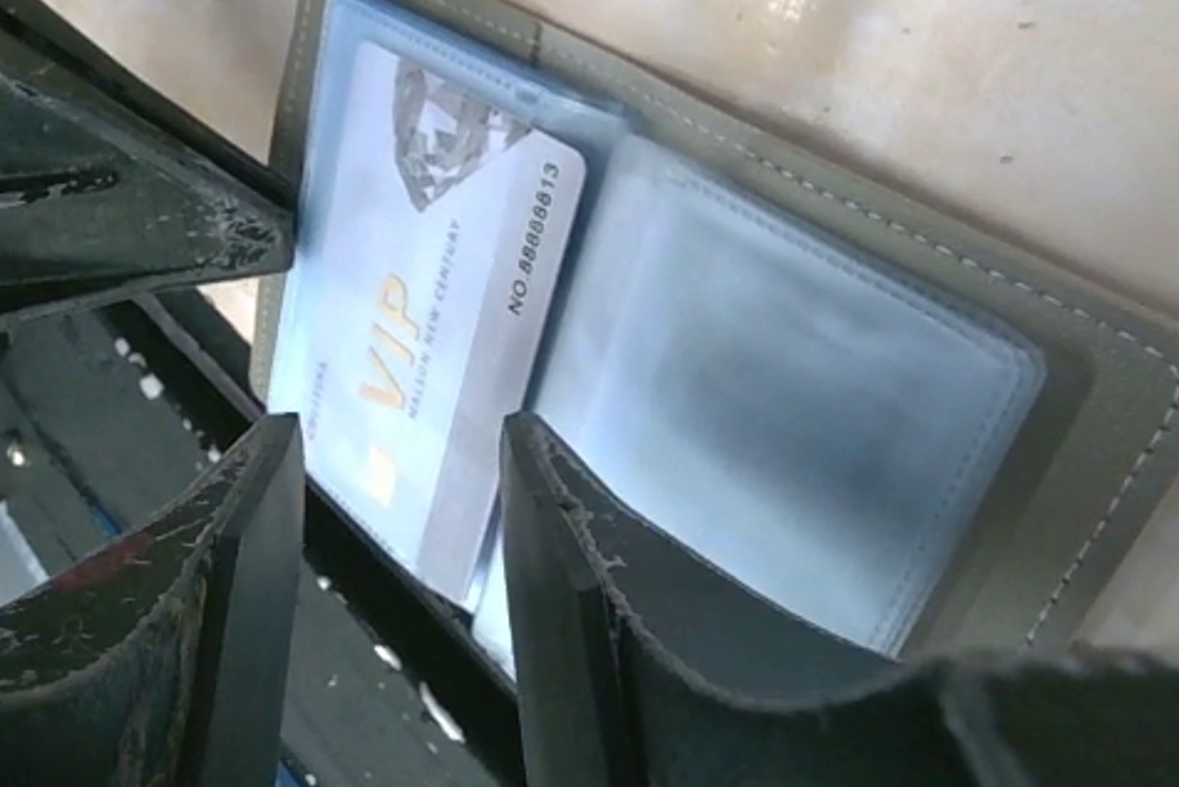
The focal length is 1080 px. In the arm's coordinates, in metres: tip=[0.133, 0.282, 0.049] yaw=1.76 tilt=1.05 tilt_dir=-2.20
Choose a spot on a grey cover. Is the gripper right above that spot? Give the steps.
Grey cover: pixel (1135, 378)
Going straight down, the gripper lands at: (547, 395)
Gap right in the image ≈ 0.077 m
Gap up in the image ≈ 0.017 m
Image right, in the arm's axes = (cos(yaw), sin(yaw)) = (cos(1.76), sin(1.76)) = (-0.188, 0.982)
Image up, in the arm's axes = (-sin(yaw), cos(yaw)) = (-0.982, -0.188)
Move = gap right × image right + gap up × image up = 0.077 × (-0.188, 0.982) + 0.017 × (-0.982, -0.188) = (-0.031, 0.072) m
Target = tip + move = (0.133, 0.282) + (-0.031, 0.072) = (0.102, 0.354) m
Length of the move = √((-0.031)² + 0.072²) = 0.078 m
Lined up (within 0.02 m)? 0.078 ≥ 0.02, so no
